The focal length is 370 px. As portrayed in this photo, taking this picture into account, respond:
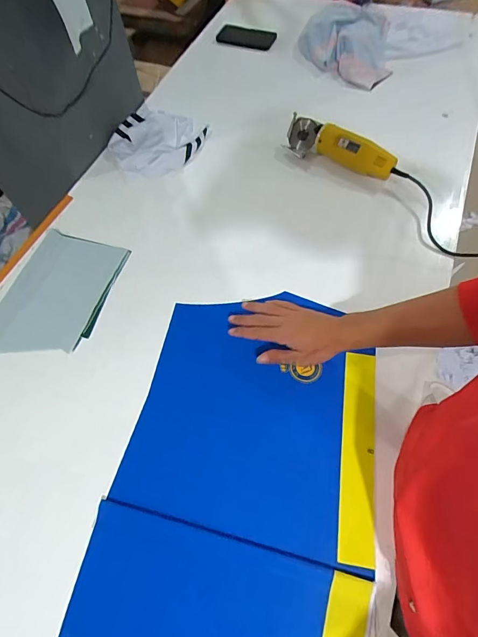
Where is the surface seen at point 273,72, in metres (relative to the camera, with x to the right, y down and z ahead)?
(0.099, -0.699, 1.052)

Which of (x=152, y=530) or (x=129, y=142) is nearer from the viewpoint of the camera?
(x=152, y=530)

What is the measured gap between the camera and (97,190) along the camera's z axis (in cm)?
81.5

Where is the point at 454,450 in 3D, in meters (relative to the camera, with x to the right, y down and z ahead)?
(0.200, 0.122, 0.343)

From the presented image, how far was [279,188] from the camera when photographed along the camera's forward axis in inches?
30.50

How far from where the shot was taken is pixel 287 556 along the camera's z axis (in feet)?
1.511

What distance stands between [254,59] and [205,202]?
0.588 metres

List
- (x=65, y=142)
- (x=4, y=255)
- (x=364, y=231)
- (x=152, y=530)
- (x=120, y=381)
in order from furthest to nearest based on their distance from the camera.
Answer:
(x=4, y=255)
(x=65, y=142)
(x=364, y=231)
(x=120, y=381)
(x=152, y=530)

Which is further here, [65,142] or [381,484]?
[65,142]

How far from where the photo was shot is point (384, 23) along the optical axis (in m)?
1.005

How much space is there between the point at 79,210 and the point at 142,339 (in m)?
0.352

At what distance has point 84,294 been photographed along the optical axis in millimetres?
703

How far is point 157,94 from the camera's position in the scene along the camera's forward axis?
128.7 centimetres

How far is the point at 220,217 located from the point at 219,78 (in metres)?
0.729

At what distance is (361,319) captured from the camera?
516 mm

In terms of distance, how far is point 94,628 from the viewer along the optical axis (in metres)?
0.441

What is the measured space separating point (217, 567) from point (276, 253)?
1.668 feet

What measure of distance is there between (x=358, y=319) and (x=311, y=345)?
0.074m

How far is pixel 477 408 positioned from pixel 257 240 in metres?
0.473

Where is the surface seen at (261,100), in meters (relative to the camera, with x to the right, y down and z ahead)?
(0.071, -0.687, 1.167)

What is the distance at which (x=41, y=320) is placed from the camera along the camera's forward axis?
2.223 feet

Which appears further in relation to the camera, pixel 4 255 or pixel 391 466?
pixel 4 255

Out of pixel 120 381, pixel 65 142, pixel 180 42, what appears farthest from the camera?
pixel 180 42
